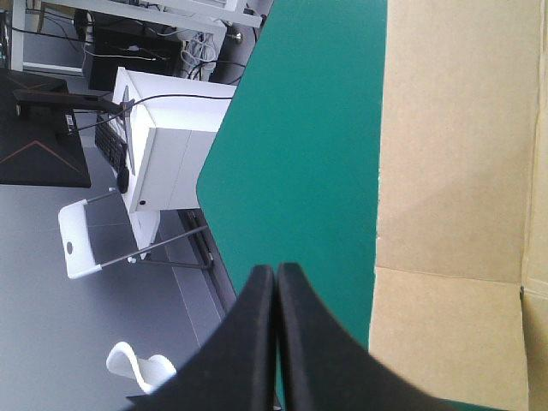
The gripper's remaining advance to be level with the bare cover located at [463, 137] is 187 mm.
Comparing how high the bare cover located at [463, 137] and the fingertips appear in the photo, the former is higher.
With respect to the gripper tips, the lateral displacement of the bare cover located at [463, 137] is 134 mm to the right.
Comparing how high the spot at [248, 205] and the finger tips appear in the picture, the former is higher.
